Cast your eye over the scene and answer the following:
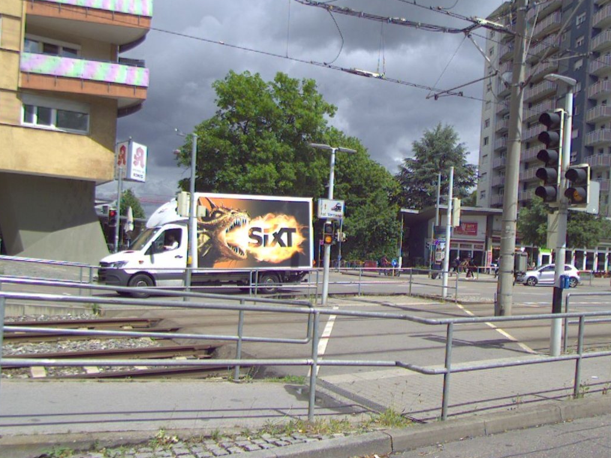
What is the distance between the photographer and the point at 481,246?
5911 centimetres

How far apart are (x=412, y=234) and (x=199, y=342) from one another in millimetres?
58682

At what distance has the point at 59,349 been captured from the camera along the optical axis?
819 centimetres

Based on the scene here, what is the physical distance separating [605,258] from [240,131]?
155 feet

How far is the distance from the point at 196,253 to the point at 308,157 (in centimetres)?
1476

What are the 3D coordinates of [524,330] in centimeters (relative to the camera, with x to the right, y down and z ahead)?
(425, 190, 1131)

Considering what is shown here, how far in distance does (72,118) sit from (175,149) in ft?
22.6

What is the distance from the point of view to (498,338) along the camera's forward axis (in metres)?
10.00

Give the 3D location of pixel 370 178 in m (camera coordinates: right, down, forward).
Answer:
(7.21, -5.27, 65.63)

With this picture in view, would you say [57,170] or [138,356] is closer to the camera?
[138,356]

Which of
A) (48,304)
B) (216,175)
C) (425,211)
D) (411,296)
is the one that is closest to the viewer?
(48,304)

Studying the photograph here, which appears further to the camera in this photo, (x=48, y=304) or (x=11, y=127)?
(x=11, y=127)

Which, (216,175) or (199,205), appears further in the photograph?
(216,175)

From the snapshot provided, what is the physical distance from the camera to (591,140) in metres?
71.3

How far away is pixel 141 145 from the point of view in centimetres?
2530

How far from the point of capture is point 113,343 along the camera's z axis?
921 cm

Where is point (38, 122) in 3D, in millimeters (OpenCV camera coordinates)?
(-10705, -4065, 24056)

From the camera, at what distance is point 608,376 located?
7180mm

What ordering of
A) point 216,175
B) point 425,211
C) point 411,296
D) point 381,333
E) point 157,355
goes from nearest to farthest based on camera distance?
point 157,355, point 381,333, point 411,296, point 216,175, point 425,211

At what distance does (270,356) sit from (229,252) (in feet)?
37.2

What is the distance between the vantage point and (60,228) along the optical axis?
82.9ft

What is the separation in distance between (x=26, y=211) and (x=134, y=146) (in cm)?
525

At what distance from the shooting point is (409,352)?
8.61m
